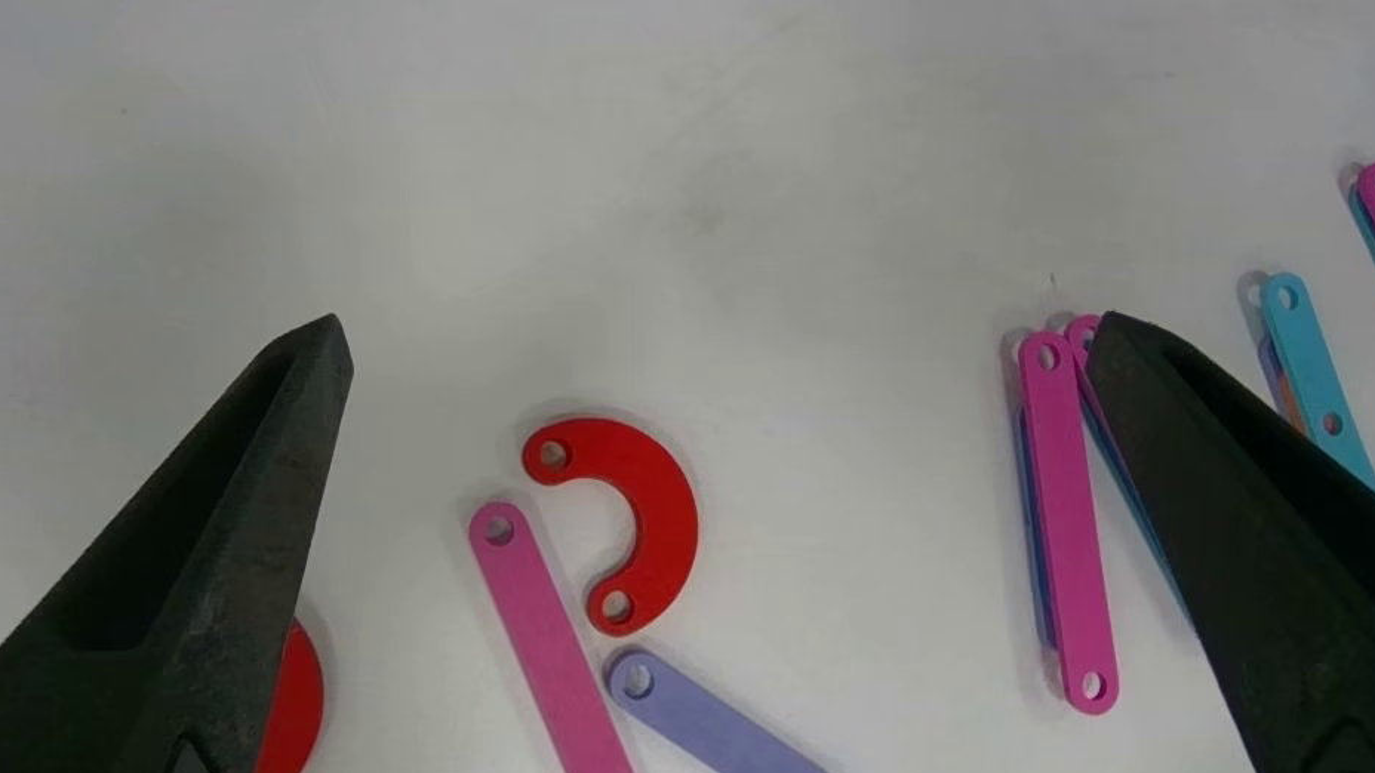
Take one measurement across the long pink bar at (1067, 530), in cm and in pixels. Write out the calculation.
Real size ≈ 13.0 cm
Edge pixels: (1041, 332), (1092, 712)
Size in the image = sqrt((1092 - 1041)^2 + (712 - 332)^2) = 383 px
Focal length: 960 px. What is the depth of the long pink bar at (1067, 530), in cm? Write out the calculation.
Depth = focal length * real size / size in the image = 960 * 13.0 / 383 = 32.6 cm
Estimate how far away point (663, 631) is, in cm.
30.0
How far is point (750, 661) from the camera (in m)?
0.305
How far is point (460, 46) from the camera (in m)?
0.315
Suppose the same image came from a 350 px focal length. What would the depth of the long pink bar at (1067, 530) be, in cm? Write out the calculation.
Depth = focal length * real size / size in the image = 350 * 13.0 / 383 = 11.9 cm
